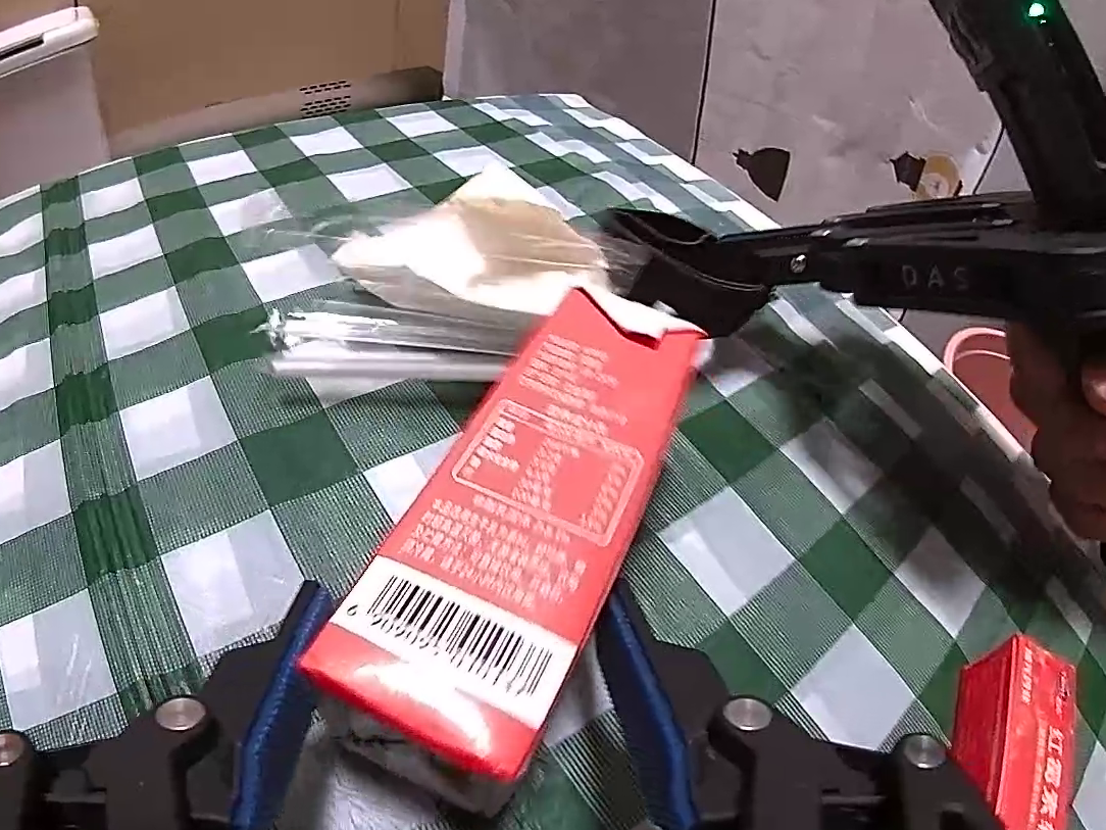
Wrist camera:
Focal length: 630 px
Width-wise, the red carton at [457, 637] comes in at 3.6 cm.
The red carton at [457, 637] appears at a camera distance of 9.2 cm.
